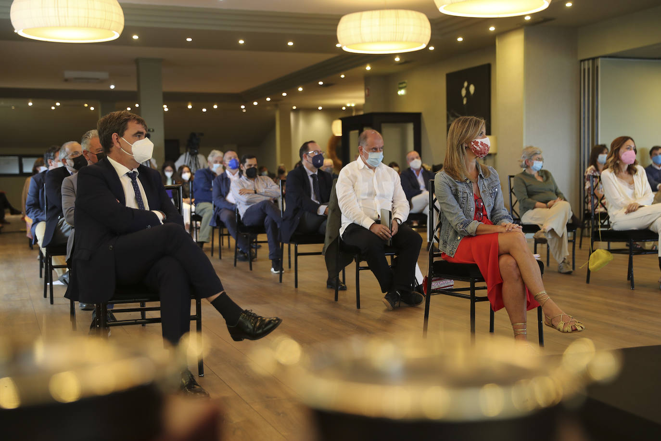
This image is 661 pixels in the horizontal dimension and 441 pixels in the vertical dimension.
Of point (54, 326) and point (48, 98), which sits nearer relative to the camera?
point (54, 326)

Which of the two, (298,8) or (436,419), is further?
(298,8)

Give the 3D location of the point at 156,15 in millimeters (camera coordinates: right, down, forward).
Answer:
(-2386, -2815, 8695)

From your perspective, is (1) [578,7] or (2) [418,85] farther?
(2) [418,85]

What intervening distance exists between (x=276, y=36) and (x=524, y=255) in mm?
7291

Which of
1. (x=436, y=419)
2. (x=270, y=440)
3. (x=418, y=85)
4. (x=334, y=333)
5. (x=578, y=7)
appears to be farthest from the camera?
(x=418, y=85)

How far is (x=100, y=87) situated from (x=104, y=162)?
48.3 ft

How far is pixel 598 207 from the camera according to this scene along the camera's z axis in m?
5.83

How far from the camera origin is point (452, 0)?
4.81 metres

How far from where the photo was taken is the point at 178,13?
8766 mm

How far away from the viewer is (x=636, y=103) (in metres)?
9.66

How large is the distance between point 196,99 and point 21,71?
540 cm

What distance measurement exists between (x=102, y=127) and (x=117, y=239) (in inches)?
24.2

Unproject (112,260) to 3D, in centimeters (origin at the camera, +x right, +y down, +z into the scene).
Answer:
(-90, 16, 262)

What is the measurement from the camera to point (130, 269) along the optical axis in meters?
2.65

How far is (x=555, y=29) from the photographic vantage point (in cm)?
934

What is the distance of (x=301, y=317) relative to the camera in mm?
4062

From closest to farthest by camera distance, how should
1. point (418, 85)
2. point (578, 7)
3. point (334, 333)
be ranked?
point (334, 333) → point (578, 7) → point (418, 85)

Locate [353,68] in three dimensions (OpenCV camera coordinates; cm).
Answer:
(44, -292, 1217)

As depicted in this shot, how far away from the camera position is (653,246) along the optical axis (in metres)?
7.24

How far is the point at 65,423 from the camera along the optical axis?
0.52 m

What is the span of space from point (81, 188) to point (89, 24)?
3.09 meters

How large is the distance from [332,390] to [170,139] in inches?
947
